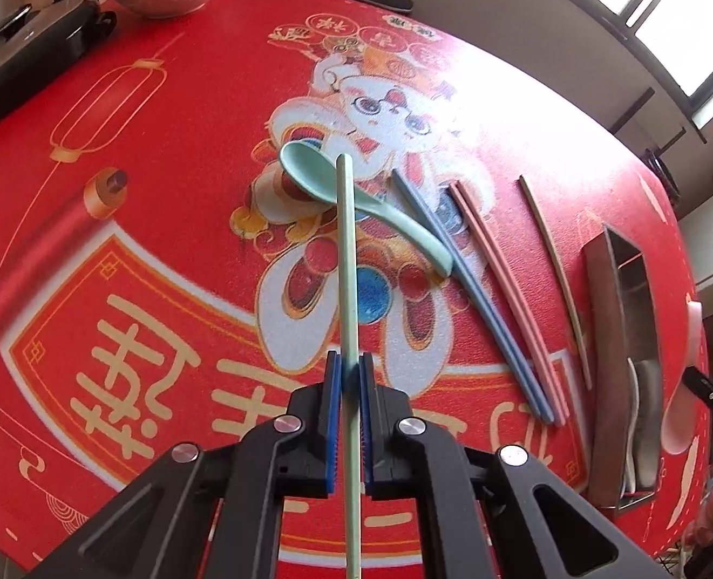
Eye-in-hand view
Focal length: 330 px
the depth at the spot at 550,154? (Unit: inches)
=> 14.1 in.
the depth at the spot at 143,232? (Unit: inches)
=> 7.3 in.
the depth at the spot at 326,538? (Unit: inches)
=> 6.0 in.
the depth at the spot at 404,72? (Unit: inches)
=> 13.0 in.
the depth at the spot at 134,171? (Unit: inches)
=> 7.8 in.
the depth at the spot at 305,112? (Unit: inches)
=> 10.2 in.
